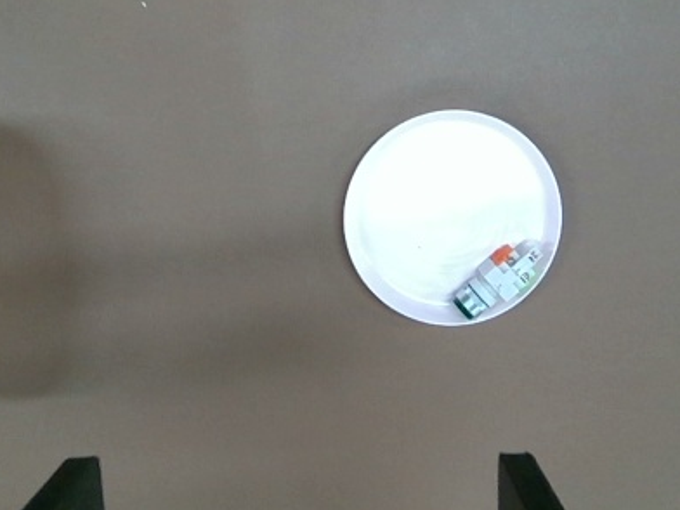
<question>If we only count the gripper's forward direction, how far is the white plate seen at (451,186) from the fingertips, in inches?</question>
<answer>That'd be 16.6 in.</answer>
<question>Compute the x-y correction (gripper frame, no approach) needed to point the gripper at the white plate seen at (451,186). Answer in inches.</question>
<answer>Move the gripper 4.2 in to the right and 1.7 in up.</answer>
